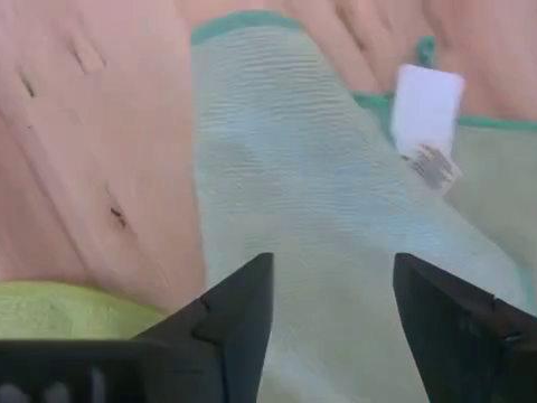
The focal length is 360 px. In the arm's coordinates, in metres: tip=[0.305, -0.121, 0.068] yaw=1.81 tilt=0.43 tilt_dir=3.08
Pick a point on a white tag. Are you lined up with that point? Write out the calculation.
White tag: pixel (427, 110)
Going straight down, the gripper lands at: (300, 246)
Offset right in the image ≈ 0.066 m
Offset up in the image ≈ 0.072 m
Image right, in the arm's axes = (cos(yaw), sin(yaw)) = (cos(1.81), sin(1.81)) = (-0.237, 0.972)
Image up, in the arm's axes = (-sin(yaw), cos(yaw)) = (-0.972, -0.237)
Move = offset right × image right + offset up × image up = 0.066 × (-0.237, 0.972) + 0.072 × (-0.972, -0.237) = (-0.086, 0.047) m
New position = tip + move = (0.305, -0.121) + (-0.086, 0.047) = (0.219, -0.074) m
Length of the move = √((-0.086)² + 0.047²) = 0.098 m
Lined up (within 0.02 m)? 0.098 ≥ 0.02, so no
